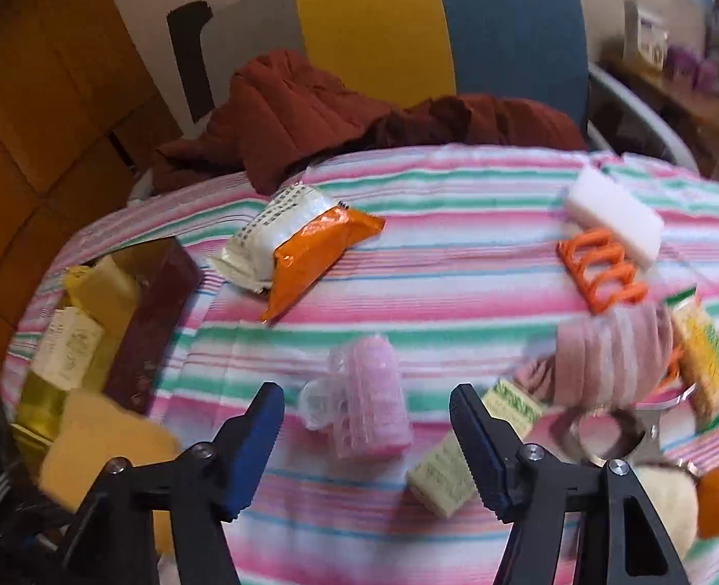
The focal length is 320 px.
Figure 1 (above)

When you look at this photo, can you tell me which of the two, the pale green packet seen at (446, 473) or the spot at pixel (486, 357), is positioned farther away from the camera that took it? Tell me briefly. It would be the spot at pixel (486, 357).
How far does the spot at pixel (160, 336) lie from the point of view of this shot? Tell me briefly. I'd say 22 centimeters.
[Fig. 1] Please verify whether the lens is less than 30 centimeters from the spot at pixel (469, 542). Yep.
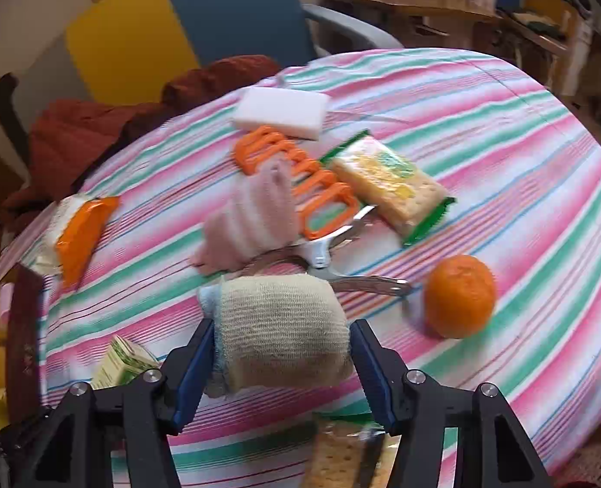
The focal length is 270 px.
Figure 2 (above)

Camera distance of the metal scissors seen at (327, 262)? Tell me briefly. It's 16 centimeters away.
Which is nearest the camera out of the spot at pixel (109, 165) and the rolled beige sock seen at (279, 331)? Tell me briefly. Looks like the rolled beige sock seen at (279, 331).
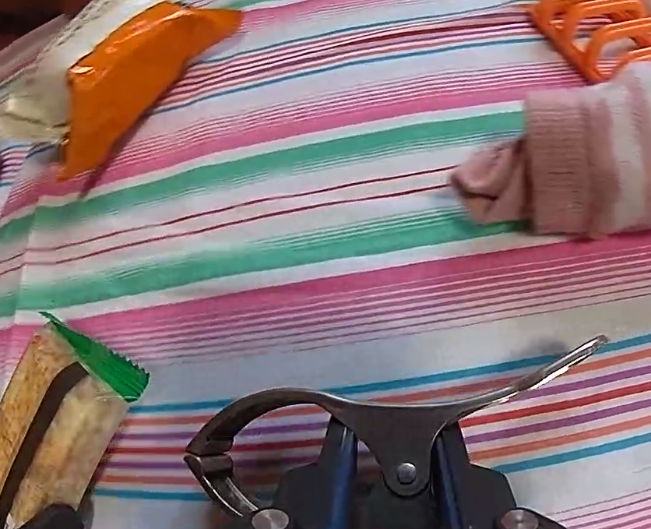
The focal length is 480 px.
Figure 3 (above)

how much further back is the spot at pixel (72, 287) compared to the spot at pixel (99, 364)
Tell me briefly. The spot at pixel (72, 287) is farther by 4 centimeters.
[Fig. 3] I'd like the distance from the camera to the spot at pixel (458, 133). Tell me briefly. It's roughly 17 centimeters from the lens.
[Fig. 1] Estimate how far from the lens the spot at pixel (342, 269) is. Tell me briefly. Roughly 25 centimeters.
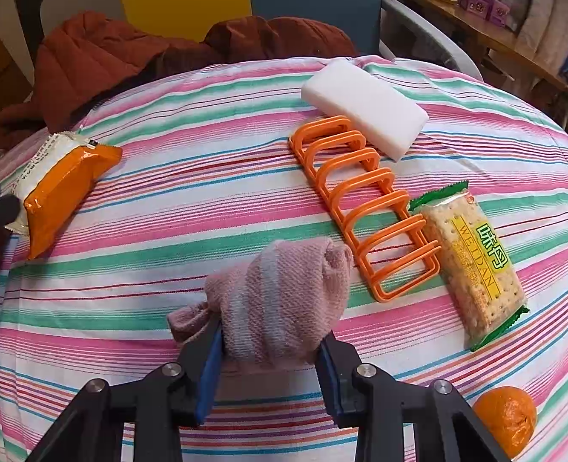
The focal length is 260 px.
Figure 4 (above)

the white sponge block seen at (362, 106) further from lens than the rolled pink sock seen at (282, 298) Yep.
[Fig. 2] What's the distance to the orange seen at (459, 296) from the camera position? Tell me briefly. Maybe 12 centimeters.
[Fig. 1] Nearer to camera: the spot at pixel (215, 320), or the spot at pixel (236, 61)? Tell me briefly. Closer: the spot at pixel (215, 320)
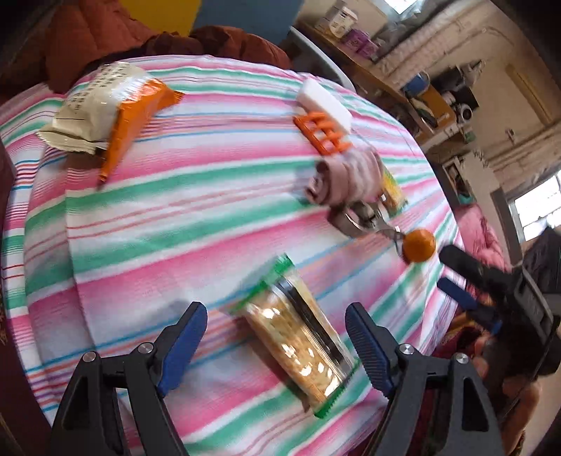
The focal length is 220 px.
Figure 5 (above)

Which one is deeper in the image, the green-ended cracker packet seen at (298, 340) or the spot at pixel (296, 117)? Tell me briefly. The spot at pixel (296, 117).
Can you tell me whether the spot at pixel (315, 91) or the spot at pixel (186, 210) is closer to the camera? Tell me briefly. It looks like the spot at pixel (186, 210) is nearer.
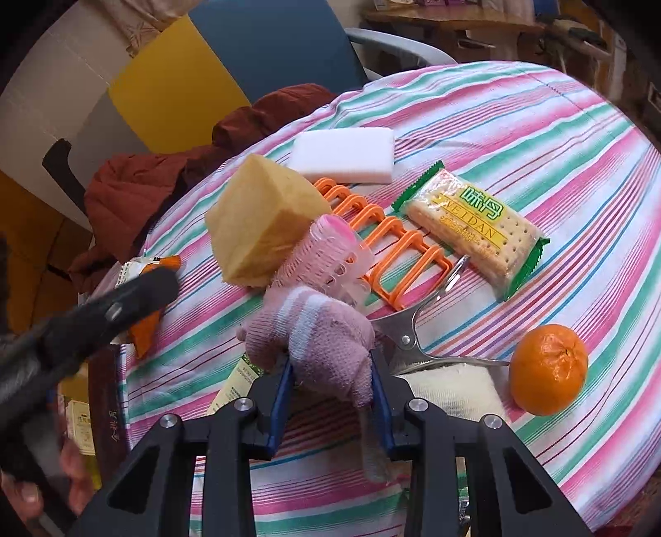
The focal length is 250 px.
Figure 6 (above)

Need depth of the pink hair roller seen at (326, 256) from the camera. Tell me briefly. It's about 13 centimeters away.
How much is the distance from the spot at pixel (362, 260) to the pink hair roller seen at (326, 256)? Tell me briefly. ~2 centimeters
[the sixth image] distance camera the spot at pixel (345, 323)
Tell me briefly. About 10 centimeters from the camera.
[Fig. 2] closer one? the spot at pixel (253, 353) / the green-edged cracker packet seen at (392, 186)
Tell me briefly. The spot at pixel (253, 353), by the look of it.
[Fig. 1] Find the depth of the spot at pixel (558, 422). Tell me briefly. Its depth is about 14 centimeters.
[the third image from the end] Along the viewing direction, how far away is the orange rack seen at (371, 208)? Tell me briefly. Maybe 15 centimeters.
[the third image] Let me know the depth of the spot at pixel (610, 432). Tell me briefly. The camera is 11 centimeters from the spot at pixel (610, 432).
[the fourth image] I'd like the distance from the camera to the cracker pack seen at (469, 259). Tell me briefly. The depth is 13 centimeters.
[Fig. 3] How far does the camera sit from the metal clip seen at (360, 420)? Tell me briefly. The metal clip seen at (360, 420) sits about 11 centimeters away.
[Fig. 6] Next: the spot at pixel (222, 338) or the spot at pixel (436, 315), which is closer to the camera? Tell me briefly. The spot at pixel (436, 315) is the nearer one.
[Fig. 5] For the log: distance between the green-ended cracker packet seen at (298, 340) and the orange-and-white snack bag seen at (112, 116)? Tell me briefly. Somewhere around 19 centimeters.
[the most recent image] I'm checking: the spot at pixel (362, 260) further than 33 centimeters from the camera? Nope.
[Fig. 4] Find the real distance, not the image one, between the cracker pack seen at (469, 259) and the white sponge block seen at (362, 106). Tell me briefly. They're about 13 centimeters apart.
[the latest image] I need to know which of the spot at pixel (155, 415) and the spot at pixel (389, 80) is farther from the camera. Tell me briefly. The spot at pixel (389, 80) is more distant.
